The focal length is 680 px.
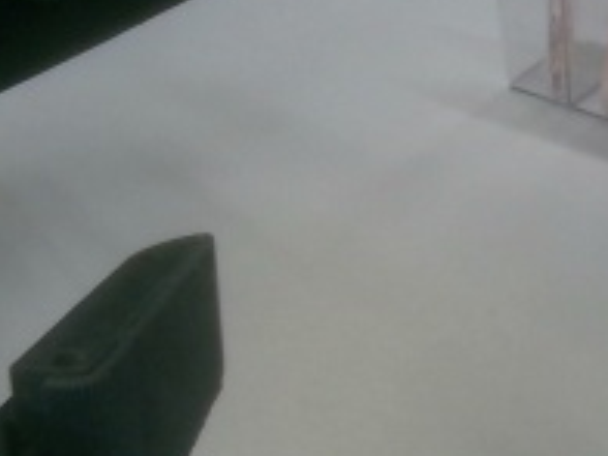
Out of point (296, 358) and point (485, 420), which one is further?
point (296, 358)

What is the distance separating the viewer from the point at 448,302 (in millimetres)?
247

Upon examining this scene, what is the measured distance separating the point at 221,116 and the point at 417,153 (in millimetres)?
135

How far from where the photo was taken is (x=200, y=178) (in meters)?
0.36

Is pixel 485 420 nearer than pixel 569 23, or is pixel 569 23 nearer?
pixel 485 420

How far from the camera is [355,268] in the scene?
276mm

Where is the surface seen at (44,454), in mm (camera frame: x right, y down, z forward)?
(-20, 18, 56)

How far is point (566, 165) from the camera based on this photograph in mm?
285

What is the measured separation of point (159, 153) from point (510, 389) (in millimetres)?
251

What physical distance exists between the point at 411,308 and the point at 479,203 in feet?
0.21

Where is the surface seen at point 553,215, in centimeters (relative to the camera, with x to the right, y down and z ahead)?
(10.2, -0.5, 26.4)

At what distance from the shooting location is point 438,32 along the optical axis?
0.41 meters

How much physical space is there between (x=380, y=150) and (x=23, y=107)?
0.923ft

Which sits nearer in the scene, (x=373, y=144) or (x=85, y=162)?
(x=373, y=144)

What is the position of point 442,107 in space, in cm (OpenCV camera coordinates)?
(7.3, -6.4, 34.8)

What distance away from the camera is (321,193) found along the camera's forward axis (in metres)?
0.32

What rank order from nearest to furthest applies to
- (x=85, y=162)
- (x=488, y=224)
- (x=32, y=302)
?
(x=488, y=224)
(x=32, y=302)
(x=85, y=162)

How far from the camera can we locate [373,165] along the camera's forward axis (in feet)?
1.07

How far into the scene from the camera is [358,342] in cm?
24.6

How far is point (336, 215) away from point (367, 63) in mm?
140

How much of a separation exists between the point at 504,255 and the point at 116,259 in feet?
0.58

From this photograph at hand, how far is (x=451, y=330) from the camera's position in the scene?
0.778 feet

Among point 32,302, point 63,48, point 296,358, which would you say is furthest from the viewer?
point 63,48
